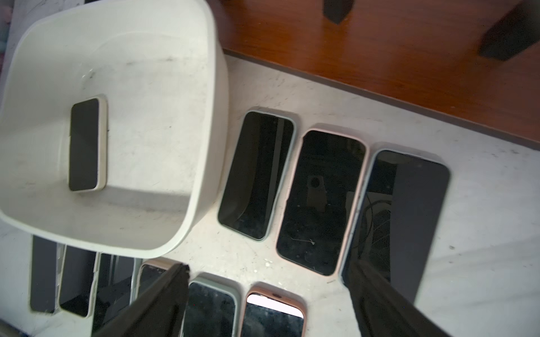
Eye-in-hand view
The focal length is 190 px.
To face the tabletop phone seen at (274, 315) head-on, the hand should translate 8 mm to the right and 159 mm down.
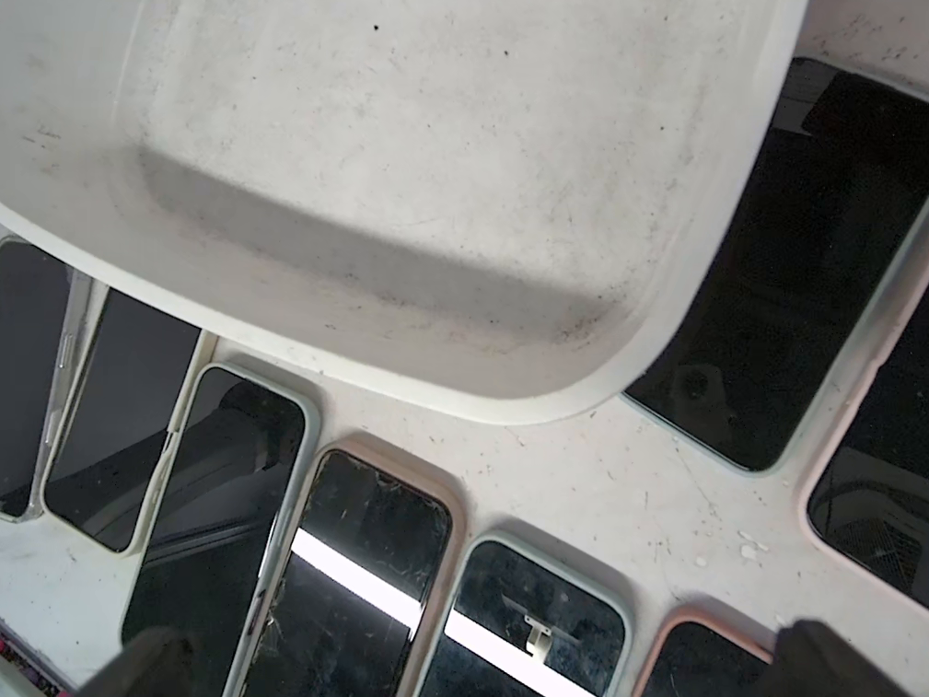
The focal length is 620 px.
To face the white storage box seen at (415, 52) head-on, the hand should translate 33 mm to the left and 55 mm up.
